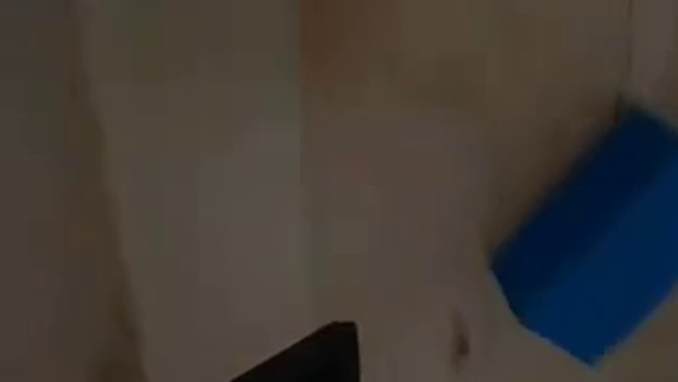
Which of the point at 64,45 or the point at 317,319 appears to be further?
the point at 317,319

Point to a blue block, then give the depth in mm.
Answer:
(619, 233), 174 mm

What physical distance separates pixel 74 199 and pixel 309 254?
0.06 metres

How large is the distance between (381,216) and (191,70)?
0.207 ft

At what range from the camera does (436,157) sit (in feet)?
0.63

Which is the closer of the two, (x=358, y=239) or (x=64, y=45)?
(x=64, y=45)

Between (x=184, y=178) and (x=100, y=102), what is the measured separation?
2.7 cm

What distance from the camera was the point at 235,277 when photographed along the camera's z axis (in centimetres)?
20.4

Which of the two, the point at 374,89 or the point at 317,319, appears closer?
the point at 374,89

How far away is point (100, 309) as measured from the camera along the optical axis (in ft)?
0.67

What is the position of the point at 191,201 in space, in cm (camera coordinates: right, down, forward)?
(-3.8, 0.3, 19.4)

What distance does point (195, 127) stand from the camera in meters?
0.19

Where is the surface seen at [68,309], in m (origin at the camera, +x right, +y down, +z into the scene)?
(-0.073, 0.033, 0.204)

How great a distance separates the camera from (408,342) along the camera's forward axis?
0.22m

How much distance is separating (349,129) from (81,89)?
2.55 inches

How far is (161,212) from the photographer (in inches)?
7.66

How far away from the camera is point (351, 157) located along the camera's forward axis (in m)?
0.19

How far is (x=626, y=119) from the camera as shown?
0.622 feet
